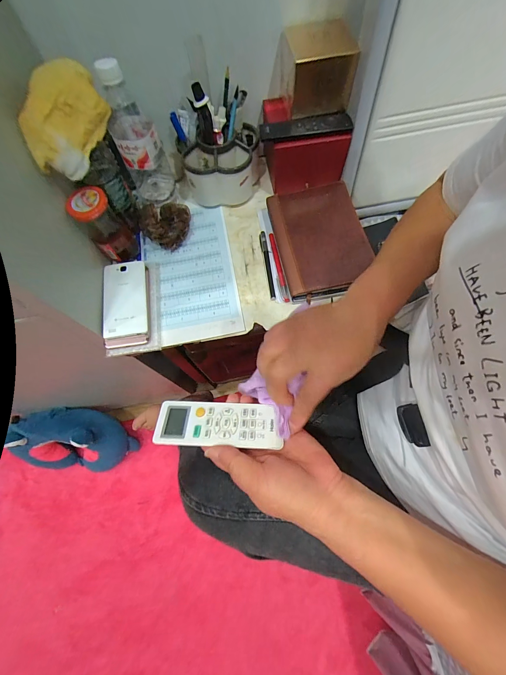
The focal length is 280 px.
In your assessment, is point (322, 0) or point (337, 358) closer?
point (337, 358)

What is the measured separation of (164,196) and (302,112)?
0.944 ft

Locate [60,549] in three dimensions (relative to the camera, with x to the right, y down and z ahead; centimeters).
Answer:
(-61.6, 68.1, 89.0)

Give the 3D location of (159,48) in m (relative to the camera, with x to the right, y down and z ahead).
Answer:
(-0.133, -0.413, 0.397)

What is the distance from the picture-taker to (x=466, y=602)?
200 millimetres

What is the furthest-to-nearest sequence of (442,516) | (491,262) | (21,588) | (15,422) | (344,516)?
(21,588), (15,422), (442,516), (344,516), (491,262)

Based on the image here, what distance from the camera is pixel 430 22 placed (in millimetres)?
380

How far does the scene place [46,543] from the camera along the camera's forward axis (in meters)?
0.900

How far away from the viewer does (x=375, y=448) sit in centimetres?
33.0

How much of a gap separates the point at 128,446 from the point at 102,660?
1.847ft

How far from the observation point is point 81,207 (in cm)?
41.1

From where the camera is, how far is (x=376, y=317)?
0.278m

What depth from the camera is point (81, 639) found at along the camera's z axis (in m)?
0.800

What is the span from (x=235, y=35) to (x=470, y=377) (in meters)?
0.542

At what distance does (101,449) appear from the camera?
0.845 metres

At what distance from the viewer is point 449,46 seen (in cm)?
40.9

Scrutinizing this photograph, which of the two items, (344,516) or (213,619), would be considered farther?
(213,619)

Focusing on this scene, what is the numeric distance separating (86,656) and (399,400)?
1.148 metres

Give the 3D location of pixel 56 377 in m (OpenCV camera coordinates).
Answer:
(-0.556, 0.112, 0.783)

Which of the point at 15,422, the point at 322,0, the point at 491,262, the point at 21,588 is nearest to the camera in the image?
the point at 491,262

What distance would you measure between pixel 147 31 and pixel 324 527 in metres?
0.605

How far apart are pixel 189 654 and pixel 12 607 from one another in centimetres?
56.5
